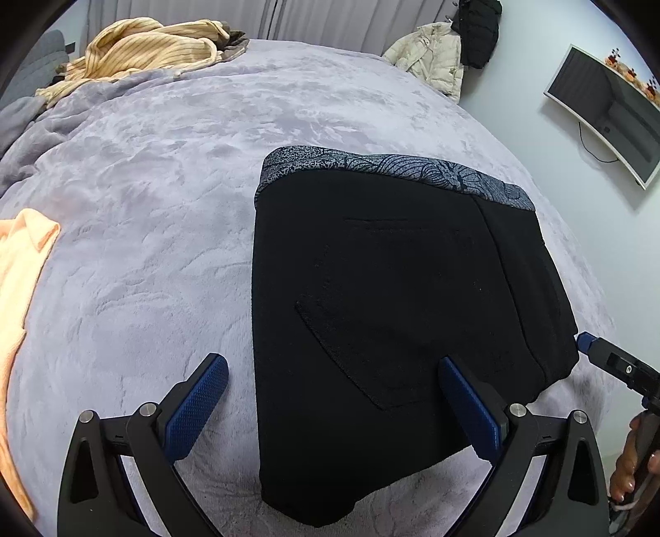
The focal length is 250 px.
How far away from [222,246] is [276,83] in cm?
37.3

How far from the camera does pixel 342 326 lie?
10.7 centimetres

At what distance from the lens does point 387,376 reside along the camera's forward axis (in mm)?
102

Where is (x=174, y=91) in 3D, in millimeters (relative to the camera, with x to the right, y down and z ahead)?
(-276, -336, 286)

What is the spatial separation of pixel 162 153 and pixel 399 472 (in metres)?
0.333

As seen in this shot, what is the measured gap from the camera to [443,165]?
0.165 meters

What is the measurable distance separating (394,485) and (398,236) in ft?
0.455

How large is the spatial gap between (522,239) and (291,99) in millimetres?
360

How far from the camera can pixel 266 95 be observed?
0.304 meters

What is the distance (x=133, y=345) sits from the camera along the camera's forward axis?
11.3 centimetres

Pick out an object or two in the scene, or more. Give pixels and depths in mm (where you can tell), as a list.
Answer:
- yellow striped garment (149, 46)
- peach garment (21, 281)
- lilac bed cover (157, 198): 173 mm
- cream jacket (433, 54)
- black pants (384, 314): 112 mm
- monitor (606, 112)

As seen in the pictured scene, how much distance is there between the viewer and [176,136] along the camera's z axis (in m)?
0.227

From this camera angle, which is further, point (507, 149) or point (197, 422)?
point (507, 149)

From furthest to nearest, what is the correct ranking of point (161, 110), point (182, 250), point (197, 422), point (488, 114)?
point (488, 114) → point (161, 110) → point (182, 250) → point (197, 422)

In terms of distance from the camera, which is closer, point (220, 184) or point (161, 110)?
point (220, 184)

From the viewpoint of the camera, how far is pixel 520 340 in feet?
0.406

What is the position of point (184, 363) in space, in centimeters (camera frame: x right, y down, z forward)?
(-8.1, 4.5, 11.8)

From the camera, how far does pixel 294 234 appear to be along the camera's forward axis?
0.121m
